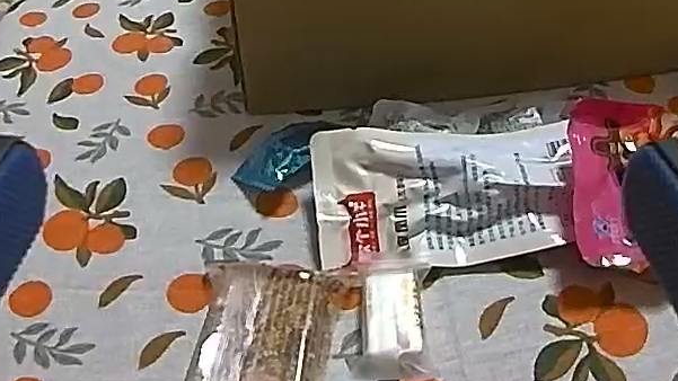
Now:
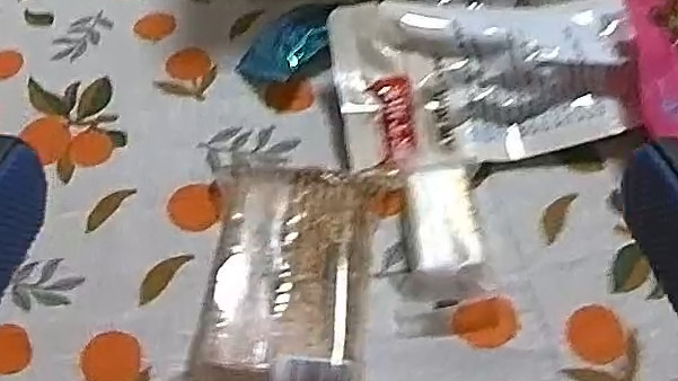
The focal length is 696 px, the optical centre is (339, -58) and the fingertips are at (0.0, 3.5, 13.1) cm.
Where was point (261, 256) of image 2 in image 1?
[237, 334]
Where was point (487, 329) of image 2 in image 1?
out of view
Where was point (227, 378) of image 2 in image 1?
out of view
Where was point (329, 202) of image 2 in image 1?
[296, 295]
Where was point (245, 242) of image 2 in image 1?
[224, 323]
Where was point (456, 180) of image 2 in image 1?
[405, 282]
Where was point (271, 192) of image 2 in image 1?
[249, 284]
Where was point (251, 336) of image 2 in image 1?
out of view
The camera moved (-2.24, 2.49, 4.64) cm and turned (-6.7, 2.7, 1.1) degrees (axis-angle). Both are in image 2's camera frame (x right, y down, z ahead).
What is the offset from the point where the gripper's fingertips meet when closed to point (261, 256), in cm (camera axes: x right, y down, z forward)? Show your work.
Match in image 1: (237, 334)
Lens distortion: too large to triangulate
Depth by eye ≈ 19.0 cm
Right of the camera ≈ -2.3 cm
Down from the camera ≈ 9.3 cm
Offset = (right, down, depth) - fingertips = (-2.3, 9.3, 19.0) - (0.0, 3.5, 13.1) = (-2.3, 5.8, 5.9) cm
Would the fingertips close on that exact spot? no
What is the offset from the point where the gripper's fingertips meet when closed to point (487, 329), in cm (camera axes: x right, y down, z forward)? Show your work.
Match in image 1: out of view, so can't triangulate
Depth by eye ≈ 18.6 cm
Right of the camera ≈ 4.6 cm
Down from the camera ≈ 11.9 cm
Offset = (right, down, depth) - fingertips = (4.6, 11.9, 18.6) - (0.0, 3.5, 13.1) = (4.6, 8.4, 5.5) cm
Would the fingertips close on that exact spot? no
